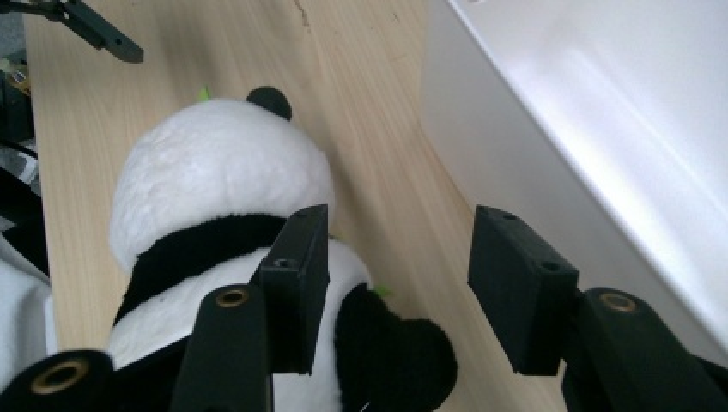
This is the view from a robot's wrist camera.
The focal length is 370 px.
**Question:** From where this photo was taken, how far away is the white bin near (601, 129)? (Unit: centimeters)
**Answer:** Close to 29.6 cm.

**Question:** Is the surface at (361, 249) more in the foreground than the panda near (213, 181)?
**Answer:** No

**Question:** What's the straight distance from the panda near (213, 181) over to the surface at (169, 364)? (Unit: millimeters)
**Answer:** Estimated: 140 mm.

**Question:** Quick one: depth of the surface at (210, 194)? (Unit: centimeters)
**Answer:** Depth: 18.6 cm.

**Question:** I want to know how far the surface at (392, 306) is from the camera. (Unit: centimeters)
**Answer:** Maybe 26.8 cm.

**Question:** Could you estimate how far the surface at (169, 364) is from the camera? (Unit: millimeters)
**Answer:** 61 mm from the camera.

